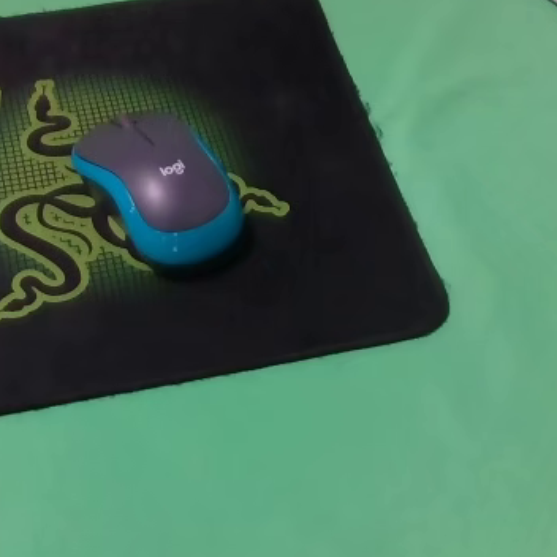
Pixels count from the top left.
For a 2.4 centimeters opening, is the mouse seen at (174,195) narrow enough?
no
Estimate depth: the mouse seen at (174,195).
About 41.7 centimeters from the camera.
